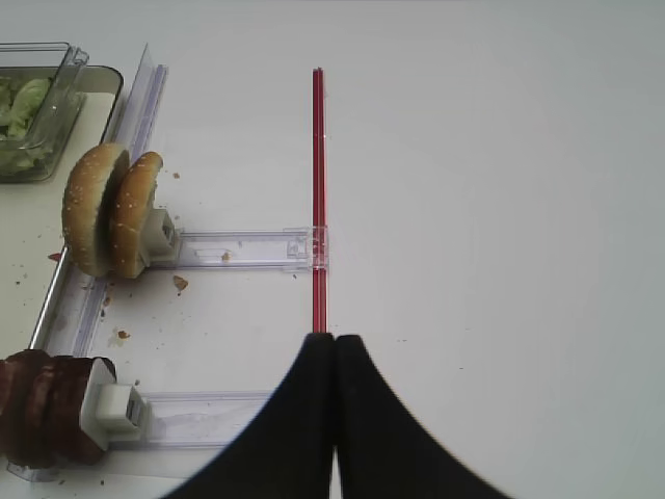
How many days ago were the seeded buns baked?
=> I can't tell that from the photo.
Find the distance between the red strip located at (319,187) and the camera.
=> 391 millimeters
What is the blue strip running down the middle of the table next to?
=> The strip is red, not blue; it's by the end of a clear plastic rail.
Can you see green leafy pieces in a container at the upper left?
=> Yes, there are some.
